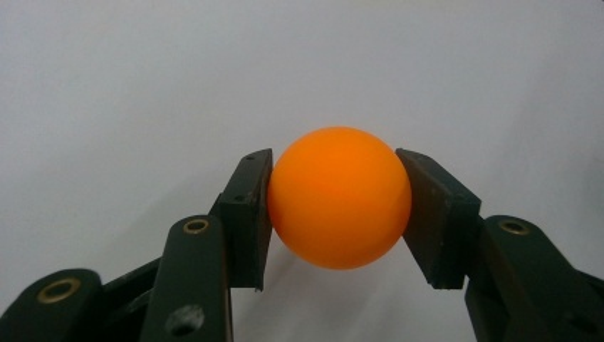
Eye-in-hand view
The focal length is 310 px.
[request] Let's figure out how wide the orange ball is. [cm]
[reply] 4.1 cm.
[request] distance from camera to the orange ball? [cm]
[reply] 8.2 cm.
